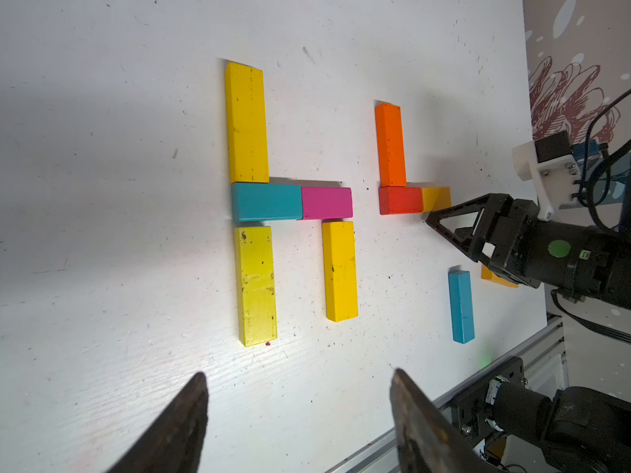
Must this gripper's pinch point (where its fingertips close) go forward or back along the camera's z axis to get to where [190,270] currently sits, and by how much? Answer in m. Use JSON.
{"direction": "forward", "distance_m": 0.099}

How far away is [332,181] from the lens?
0.274m

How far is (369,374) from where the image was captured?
0.295 metres

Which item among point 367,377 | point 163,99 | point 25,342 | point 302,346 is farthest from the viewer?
point 367,377

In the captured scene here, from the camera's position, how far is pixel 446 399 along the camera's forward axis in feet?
1.219

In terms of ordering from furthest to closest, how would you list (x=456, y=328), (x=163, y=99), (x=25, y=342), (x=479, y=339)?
(x=479, y=339), (x=456, y=328), (x=163, y=99), (x=25, y=342)

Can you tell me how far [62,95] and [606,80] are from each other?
80.4cm

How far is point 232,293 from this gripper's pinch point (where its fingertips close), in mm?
132

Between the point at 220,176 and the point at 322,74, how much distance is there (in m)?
0.151

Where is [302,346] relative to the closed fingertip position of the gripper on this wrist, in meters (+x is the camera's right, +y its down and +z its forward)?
(-0.006, 0.047, 0.152)

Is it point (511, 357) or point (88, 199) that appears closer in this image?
point (88, 199)

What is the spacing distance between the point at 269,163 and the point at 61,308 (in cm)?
17.5

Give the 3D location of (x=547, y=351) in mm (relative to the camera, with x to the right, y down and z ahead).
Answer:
(453, 211, 556)

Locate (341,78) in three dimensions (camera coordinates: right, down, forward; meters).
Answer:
(0.027, -0.159, 0.284)

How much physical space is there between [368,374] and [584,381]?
23.07 inches

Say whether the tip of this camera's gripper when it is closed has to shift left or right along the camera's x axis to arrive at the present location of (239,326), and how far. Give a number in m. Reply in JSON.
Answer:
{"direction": "left", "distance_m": 0.055}

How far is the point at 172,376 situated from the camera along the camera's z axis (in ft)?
0.613

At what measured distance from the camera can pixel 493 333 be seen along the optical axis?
0.448m

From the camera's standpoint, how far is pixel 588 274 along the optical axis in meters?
0.233

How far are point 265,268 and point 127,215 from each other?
0.105 m

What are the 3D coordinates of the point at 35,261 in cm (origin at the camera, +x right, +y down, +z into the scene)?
(-16.8, 1.4, 14.6)

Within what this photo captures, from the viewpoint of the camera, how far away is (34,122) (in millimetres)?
147

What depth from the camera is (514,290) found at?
49.4cm

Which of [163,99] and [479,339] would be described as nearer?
[163,99]

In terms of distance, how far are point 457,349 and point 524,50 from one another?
1.840 feet

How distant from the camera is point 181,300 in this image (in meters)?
0.191

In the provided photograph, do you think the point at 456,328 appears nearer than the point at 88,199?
No
